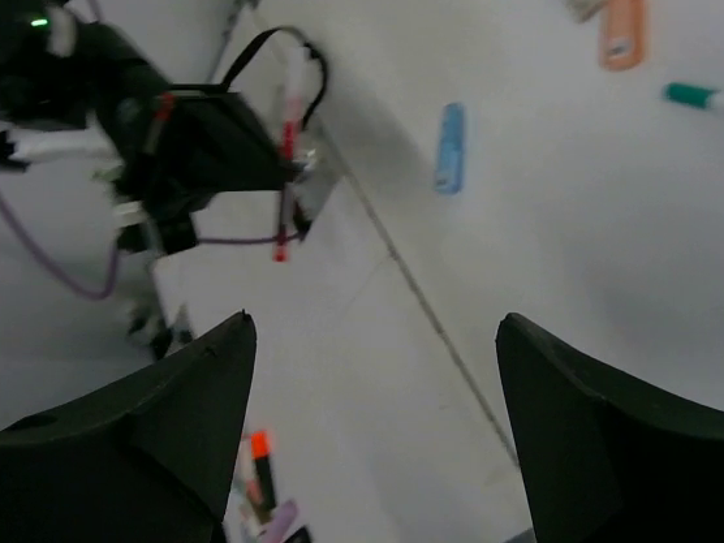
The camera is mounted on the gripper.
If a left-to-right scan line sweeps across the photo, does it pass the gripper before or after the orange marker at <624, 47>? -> before
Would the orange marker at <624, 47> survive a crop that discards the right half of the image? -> no
